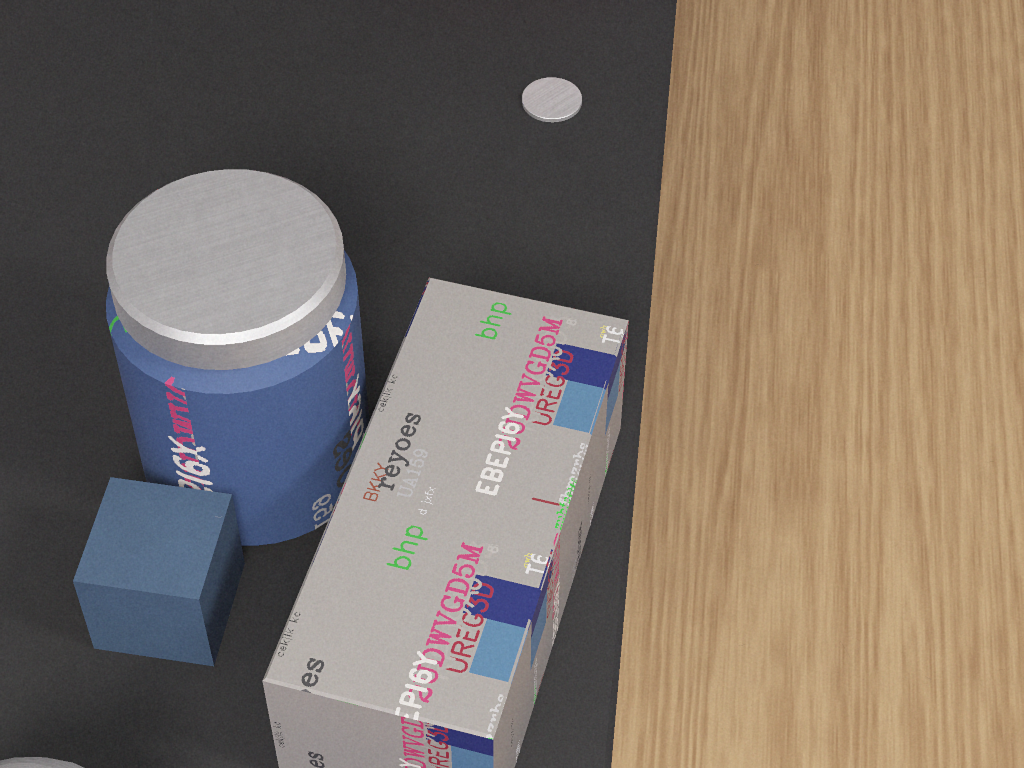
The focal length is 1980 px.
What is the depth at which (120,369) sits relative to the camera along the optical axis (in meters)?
0.577

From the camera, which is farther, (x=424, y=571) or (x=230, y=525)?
(x=230, y=525)

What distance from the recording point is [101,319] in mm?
677

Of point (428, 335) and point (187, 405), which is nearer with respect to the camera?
point (187, 405)

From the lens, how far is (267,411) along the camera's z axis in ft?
1.844

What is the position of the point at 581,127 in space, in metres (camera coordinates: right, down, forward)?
(0.026, -0.095, 0.735)

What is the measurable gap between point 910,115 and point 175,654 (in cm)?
130.3

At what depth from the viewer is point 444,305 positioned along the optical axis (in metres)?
0.607

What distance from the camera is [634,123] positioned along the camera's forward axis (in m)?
0.737

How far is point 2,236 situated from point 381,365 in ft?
0.487

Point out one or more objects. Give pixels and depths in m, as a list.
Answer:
- box (452,539): 0.553 m
- cube (160,571): 0.569 m

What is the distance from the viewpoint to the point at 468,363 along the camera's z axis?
1.944 feet

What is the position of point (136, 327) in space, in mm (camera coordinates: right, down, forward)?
(-104, -16, 549)

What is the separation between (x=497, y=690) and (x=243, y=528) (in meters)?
0.119

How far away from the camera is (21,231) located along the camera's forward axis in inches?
27.64

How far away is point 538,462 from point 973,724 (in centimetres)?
90.2

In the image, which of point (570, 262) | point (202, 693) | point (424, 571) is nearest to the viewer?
point (424, 571)

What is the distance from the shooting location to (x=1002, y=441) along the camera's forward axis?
1.541 m
